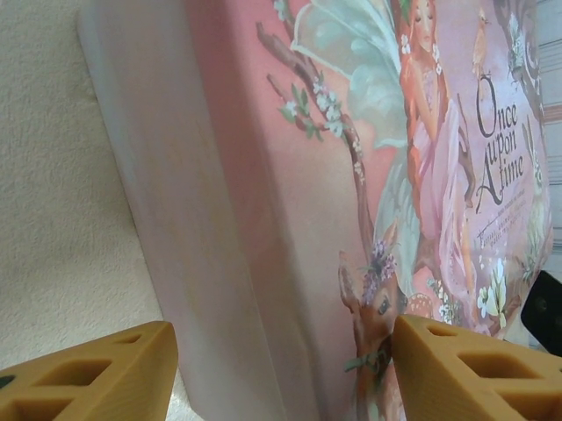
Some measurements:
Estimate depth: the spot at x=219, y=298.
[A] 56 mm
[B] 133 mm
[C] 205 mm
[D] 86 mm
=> D
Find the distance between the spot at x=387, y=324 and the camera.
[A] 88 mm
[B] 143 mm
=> A
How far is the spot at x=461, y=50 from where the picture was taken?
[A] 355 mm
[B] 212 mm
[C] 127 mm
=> C
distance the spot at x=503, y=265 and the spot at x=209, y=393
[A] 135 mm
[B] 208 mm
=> A
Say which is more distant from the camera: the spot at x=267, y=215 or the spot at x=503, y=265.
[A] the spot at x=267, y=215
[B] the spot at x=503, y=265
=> B
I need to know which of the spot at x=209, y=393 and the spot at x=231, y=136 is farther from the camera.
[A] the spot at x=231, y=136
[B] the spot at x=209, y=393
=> B
